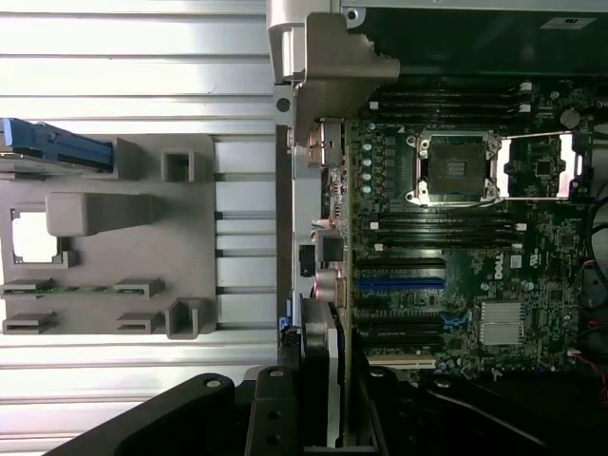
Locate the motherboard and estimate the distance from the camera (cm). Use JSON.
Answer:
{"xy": [446, 237], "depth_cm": 37.9}

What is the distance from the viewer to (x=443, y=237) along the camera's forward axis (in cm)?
37.9

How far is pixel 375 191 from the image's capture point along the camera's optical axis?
1.225 ft

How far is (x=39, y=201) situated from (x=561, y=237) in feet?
1.76

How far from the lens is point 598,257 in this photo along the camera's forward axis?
398mm

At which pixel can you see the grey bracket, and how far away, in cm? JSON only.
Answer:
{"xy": [327, 62], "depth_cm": 10.1}

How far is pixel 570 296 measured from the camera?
39.0 centimetres

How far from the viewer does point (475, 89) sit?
1.197ft

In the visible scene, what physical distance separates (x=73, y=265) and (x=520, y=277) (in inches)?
18.19

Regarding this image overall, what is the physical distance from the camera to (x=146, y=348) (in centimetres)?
40.0

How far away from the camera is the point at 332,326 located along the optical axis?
0.416ft

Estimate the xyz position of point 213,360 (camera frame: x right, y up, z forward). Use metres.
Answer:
(-0.097, -0.139, 0.404)

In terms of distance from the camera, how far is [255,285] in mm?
398

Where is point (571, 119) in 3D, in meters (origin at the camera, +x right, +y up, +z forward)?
(0.266, 0.112, 0.367)

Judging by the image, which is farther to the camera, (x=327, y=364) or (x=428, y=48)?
(x=428, y=48)

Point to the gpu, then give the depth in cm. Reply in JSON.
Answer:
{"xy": [331, 379], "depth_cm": 11.8}

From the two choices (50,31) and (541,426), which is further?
(50,31)

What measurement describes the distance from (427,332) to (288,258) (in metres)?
0.17

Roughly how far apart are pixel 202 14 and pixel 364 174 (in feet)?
0.75

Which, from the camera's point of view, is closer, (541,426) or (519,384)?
(541,426)
